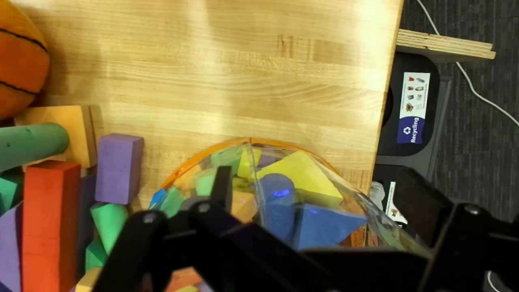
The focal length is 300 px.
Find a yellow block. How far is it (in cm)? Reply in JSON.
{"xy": [302, 174], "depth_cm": 32.6}
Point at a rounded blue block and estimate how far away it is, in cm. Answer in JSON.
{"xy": [278, 198], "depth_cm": 29.9}
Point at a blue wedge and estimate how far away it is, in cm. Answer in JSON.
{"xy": [327, 227], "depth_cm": 30.9}
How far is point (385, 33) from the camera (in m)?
0.380
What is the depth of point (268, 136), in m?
0.390
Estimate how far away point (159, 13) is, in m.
0.356
